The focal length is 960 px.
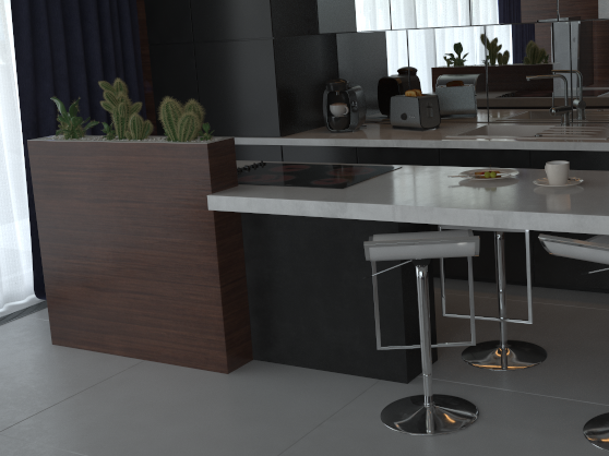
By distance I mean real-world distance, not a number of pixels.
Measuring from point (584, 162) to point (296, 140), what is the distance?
164 cm

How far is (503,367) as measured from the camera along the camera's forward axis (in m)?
3.84

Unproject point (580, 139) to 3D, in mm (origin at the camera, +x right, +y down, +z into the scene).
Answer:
(1342, -432, 4613)

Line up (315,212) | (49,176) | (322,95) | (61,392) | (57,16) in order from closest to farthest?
(315,212)
(61,392)
(49,176)
(57,16)
(322,95)

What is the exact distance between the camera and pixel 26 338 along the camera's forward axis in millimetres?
4728

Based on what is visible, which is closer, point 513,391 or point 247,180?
point 513,391

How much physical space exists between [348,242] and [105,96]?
1220mm

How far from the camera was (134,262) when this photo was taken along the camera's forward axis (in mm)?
4197

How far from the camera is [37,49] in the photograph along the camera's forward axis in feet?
17.4

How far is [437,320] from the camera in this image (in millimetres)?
4499

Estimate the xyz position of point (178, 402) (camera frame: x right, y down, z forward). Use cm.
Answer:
(-48, 67, 380)

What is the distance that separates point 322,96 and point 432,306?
2250mm

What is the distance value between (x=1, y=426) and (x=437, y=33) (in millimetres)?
3238

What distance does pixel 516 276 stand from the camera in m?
4.89

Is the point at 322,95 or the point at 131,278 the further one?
the point at 322,95

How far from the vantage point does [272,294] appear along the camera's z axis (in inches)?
159

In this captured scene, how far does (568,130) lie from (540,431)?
6.90 ft

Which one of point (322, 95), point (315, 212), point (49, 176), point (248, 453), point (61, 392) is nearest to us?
point (248, 453)

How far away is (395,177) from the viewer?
3944mm

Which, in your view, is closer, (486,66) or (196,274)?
(196,274)

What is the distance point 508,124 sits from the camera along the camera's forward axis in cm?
529

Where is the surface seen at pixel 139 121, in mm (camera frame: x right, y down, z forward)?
(-692, -449, 4073)

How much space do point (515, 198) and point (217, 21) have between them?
9.05ft
